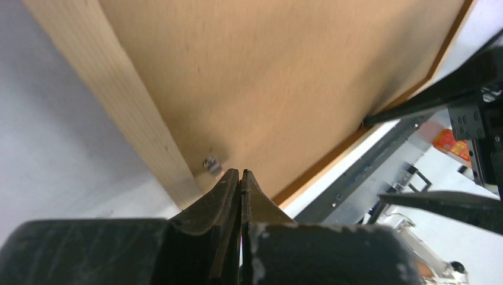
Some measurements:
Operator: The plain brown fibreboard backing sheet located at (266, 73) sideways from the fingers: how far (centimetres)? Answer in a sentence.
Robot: I'd say 1.4 cm to the right.
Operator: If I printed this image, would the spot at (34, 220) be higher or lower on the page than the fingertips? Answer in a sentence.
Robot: The spot at (34, 220) is lower in the image.
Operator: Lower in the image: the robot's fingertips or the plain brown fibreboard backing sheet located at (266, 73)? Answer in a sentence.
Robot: In the image, the robot's fingertips appear lower than the plain brown fibreboard backing sheet located at (266, 73).
